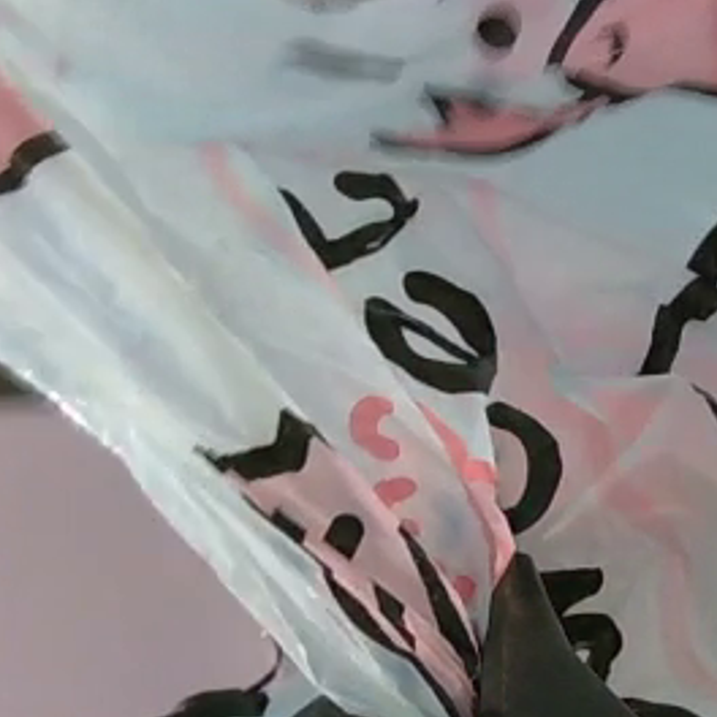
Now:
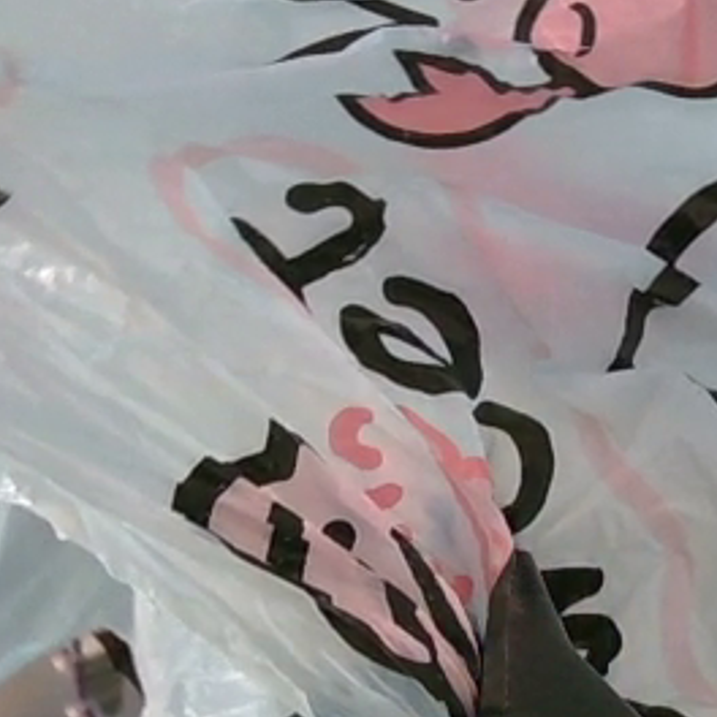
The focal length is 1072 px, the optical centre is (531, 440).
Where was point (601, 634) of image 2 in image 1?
moved
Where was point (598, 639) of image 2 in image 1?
moved
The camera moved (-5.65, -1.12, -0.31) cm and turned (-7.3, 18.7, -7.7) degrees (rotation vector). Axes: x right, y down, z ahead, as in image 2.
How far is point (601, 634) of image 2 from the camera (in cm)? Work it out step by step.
Match in image 1: it moved, so can't triangulate
Depth by eye ≈ 14.0 cm
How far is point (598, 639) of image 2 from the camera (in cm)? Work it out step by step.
Match in image 1: it moved, so can't triangulate
Depth by eye ≈ 14.0 cm
